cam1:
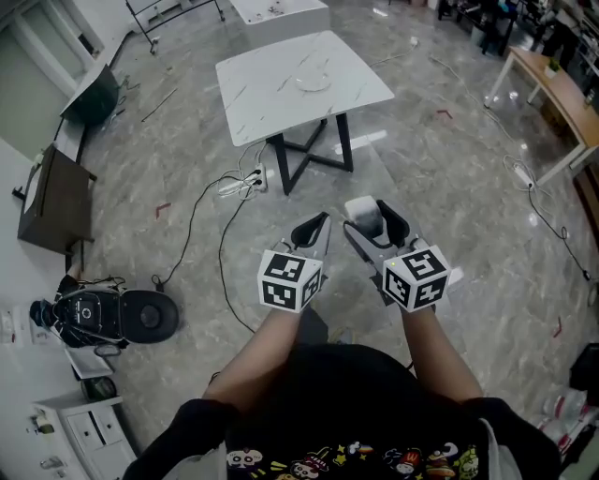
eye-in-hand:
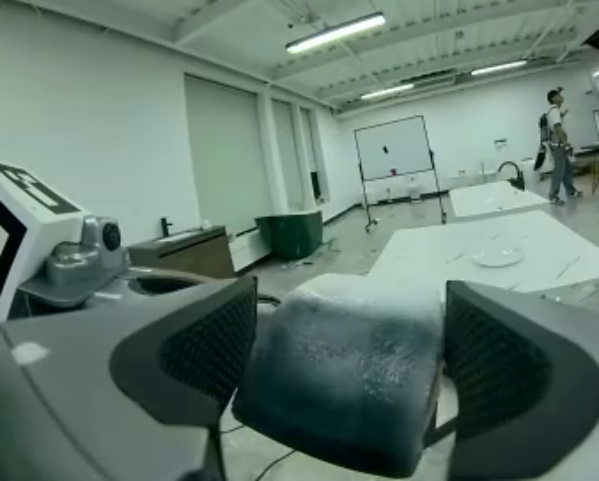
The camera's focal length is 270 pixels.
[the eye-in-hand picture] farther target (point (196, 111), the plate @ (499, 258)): point (196, 111)
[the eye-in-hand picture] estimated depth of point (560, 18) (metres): 1.98
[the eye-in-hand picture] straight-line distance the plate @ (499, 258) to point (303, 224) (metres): 3.15
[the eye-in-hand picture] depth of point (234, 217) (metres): 3.85
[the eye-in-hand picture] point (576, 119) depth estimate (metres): 3.08
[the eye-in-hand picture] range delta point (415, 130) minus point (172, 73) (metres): 1.08
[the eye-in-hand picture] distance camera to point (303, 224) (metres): 3.79
